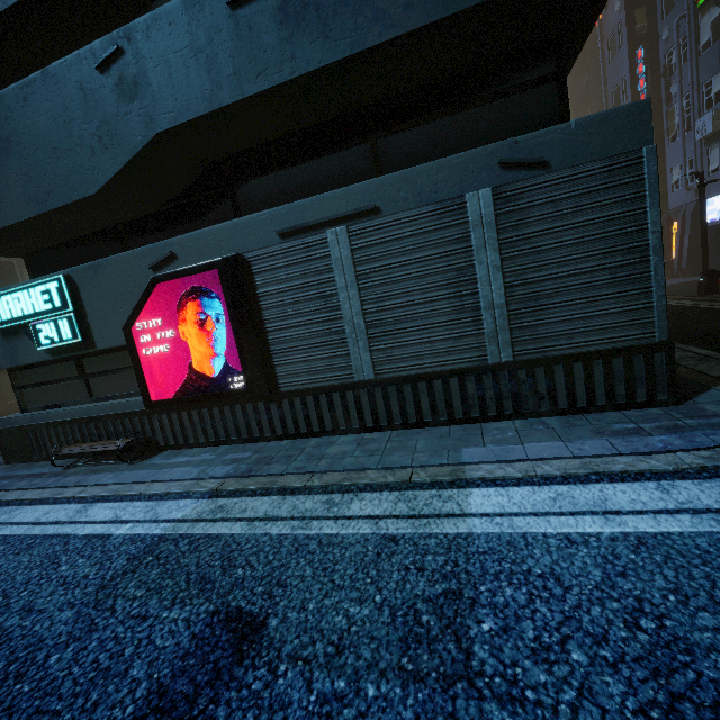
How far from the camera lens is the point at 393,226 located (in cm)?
479

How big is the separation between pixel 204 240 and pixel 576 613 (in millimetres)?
6064

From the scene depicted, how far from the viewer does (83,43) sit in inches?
259

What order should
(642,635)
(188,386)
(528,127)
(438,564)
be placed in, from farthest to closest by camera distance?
(188,386)
(528,127)
(438,564)
(642,635)

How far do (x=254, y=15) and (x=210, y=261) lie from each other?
3.27m

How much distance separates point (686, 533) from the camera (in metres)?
2.48

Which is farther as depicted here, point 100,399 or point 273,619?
point 100,399

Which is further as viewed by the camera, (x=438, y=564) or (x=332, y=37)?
(x=332, y=37)

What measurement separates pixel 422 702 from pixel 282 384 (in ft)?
14.4

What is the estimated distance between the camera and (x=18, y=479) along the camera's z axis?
650cm

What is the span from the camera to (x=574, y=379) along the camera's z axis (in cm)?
458

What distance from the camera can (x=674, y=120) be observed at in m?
20.2

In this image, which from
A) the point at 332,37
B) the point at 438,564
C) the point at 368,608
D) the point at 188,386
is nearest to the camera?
the point at 368,608

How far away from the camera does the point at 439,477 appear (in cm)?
381

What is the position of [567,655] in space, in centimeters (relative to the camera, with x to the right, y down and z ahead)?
(107, 152, 185)

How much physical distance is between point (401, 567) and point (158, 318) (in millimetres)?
5520

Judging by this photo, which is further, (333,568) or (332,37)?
(332,37)

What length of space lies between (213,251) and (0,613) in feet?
15.3

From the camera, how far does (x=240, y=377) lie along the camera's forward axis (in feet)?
19.4

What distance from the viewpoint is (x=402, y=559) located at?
9.03 ft

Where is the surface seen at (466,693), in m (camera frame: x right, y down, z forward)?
(0.52, 1.64, 1.77)

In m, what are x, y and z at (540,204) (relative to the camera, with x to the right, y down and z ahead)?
(2.16, -1.86, 4.30)

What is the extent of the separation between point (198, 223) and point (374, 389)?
491cm
